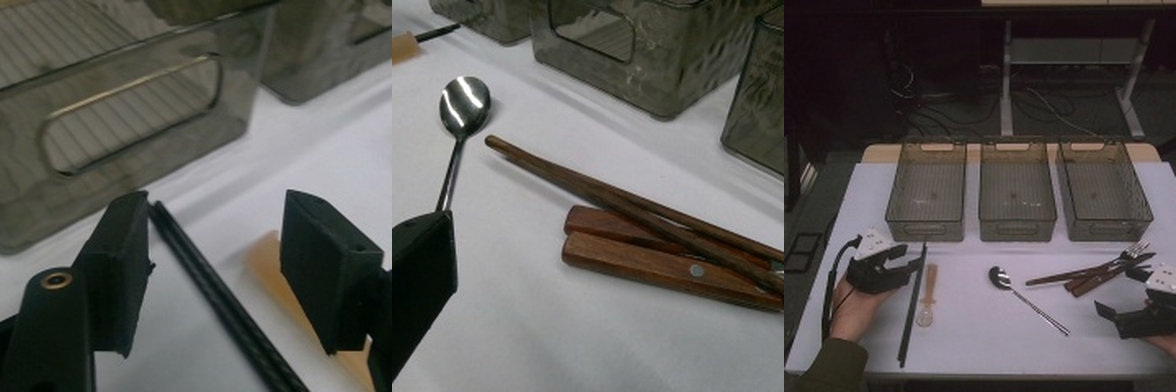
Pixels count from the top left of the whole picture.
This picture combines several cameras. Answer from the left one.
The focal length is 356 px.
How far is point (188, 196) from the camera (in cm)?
18.3
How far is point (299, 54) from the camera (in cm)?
20.6
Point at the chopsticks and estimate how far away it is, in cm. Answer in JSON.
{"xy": [209, 283], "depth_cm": 15.3}
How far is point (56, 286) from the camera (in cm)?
6.7
